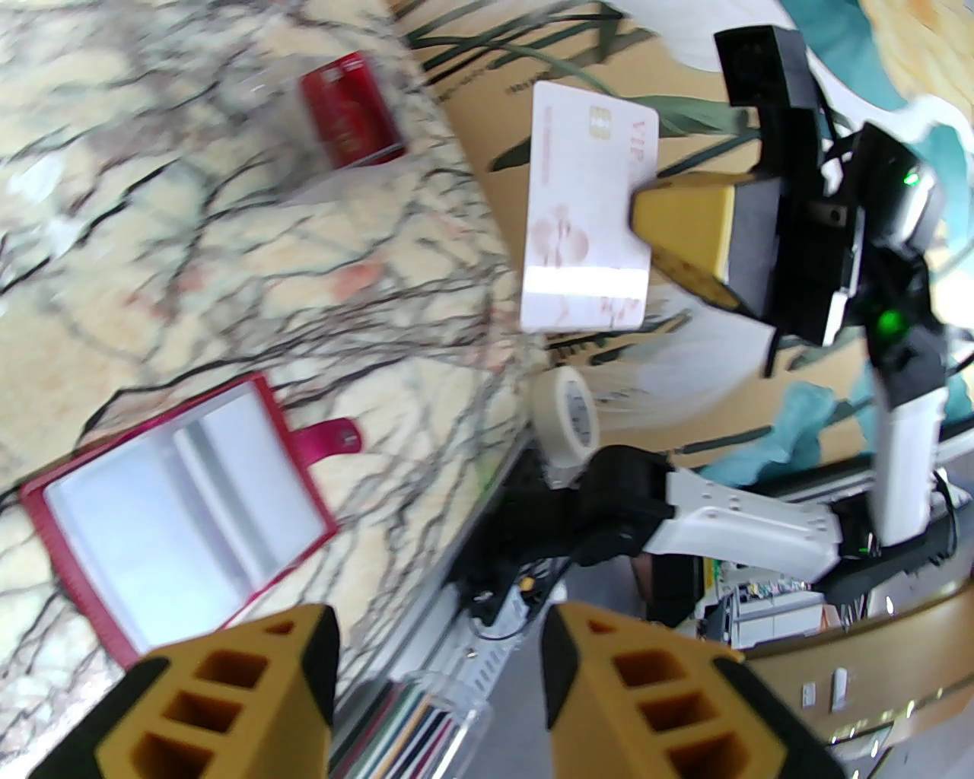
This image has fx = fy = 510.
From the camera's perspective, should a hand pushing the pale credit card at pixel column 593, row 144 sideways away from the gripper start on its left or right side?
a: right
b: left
b
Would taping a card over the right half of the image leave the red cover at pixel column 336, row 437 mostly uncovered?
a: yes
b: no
a
